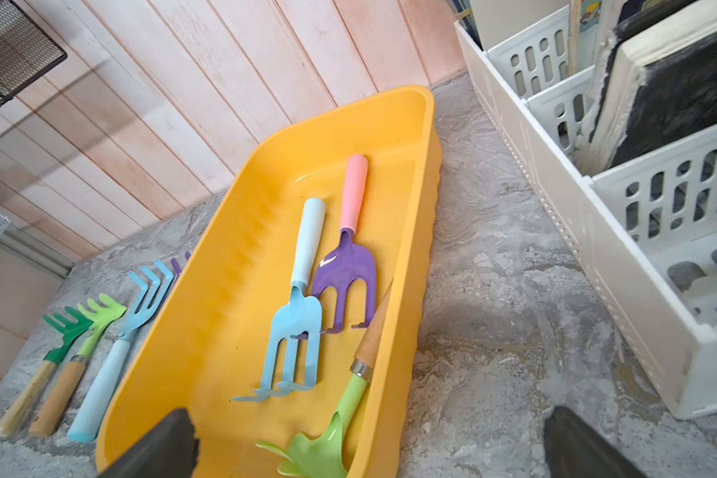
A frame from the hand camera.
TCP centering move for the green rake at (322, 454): Left by 3.5 cm, down by 15.5 cm
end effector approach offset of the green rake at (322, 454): 9.3 cm
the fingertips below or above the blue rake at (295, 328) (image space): Below
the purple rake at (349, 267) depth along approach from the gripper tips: 22.6 cm
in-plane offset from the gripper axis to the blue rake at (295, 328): Left by 7.2 cm, down by 14.2 cm
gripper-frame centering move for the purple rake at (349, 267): Left by 2.4 cm, down by 10.1 cm
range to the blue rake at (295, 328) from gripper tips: 25.1 cm
